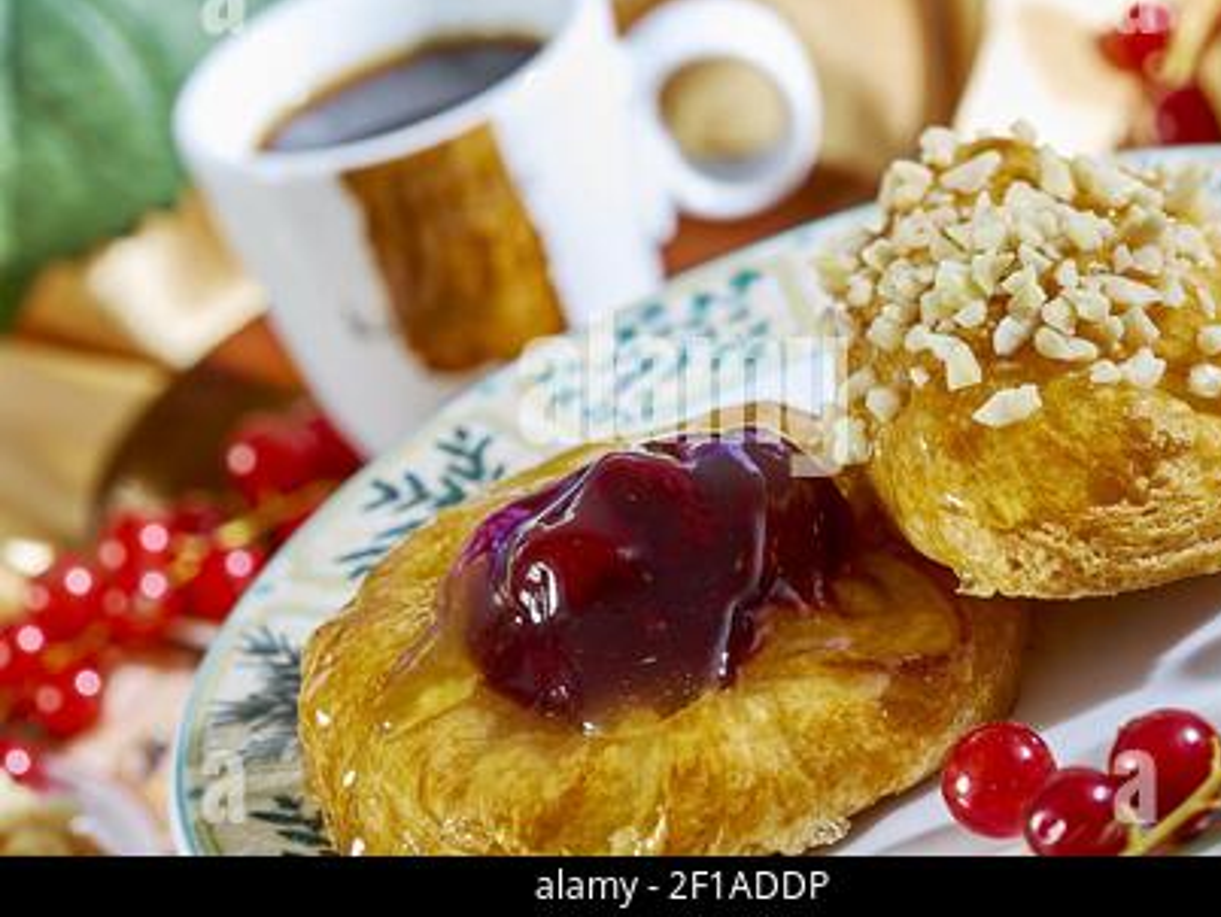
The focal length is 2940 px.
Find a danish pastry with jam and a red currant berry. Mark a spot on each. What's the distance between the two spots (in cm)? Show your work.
Danish pastry with jam: pixel (648, 660), depth: about 28.6 cm
Red currant berry: pixel (1167, 760), depth: about 27.2 cm
Offset across the image: about 4.9 cm
Depth offset = 28.6 - 27.2 = 1.4 cm
Straight-line distance = sqrt(offset across the image^2 + depth offset^2) = sqrt(4.9^2 + 1.4^2) = 5.1 cm
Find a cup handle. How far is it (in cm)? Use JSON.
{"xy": [727, 44], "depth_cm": 44.7}
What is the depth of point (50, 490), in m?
0.49
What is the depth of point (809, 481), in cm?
29.5
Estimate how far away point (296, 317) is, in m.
0.43
